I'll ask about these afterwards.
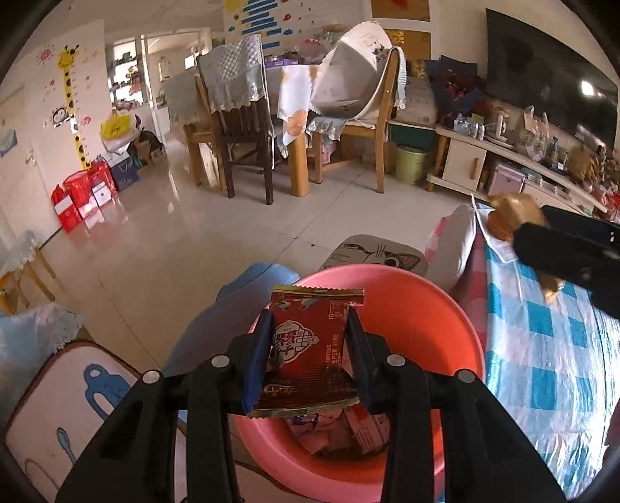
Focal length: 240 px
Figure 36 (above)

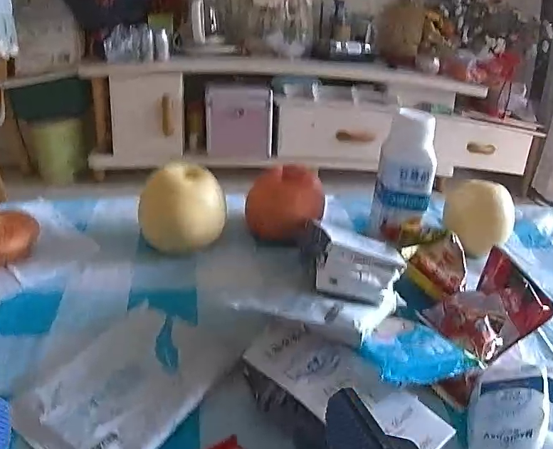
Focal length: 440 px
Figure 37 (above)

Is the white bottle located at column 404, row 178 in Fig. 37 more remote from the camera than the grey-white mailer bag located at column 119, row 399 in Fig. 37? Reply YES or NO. YES
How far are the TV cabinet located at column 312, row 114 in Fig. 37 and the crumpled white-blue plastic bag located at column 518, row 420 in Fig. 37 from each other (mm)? approx. 1289 mm
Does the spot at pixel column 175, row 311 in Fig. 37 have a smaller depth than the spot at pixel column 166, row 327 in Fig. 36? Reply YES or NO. YES
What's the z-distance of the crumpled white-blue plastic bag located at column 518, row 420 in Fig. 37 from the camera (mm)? approx. 223 mm
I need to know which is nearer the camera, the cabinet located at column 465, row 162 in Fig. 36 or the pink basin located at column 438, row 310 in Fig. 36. the pink basin
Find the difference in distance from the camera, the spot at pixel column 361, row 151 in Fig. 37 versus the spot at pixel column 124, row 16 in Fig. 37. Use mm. approx. 224 mm
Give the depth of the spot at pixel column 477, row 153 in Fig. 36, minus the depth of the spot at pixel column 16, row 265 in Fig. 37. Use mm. 709 mm
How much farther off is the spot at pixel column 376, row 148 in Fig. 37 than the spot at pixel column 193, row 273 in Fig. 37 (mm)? approx. 1151 mm
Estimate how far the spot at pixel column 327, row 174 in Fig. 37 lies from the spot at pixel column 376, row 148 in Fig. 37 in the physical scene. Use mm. approx. 209 mm
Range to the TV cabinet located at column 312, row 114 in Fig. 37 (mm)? approx. 1422 mm
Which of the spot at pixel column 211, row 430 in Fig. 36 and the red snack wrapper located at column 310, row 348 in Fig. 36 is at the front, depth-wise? the spot at pixel column 211, row 430 in Fig. 36
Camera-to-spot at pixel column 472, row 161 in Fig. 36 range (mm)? approx. 1099 mm
